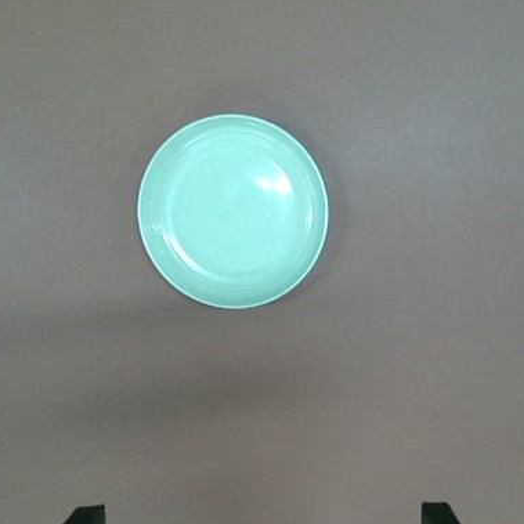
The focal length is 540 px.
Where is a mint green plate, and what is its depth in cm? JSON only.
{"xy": [232, 195], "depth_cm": 57.3}
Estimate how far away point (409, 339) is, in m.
0.602
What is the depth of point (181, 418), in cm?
62.7
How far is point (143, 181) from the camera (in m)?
0.548
